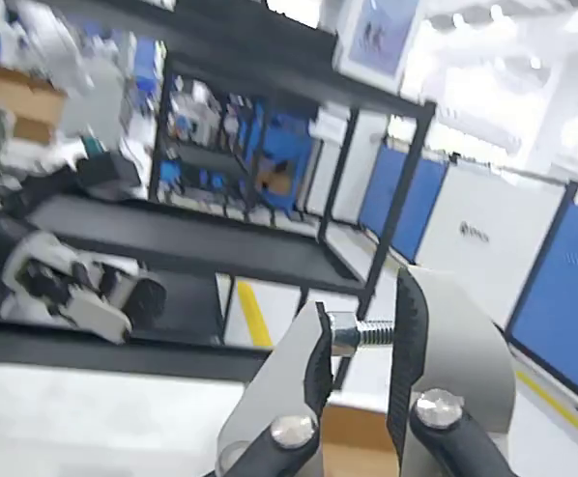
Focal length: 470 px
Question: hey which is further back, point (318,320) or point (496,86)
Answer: It would be point (496,86).

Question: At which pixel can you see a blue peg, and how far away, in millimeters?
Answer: I'd need a view that shows the blue peg, and this one doesn't.

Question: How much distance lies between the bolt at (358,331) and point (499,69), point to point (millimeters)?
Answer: Estimated: 5964 millimetres.

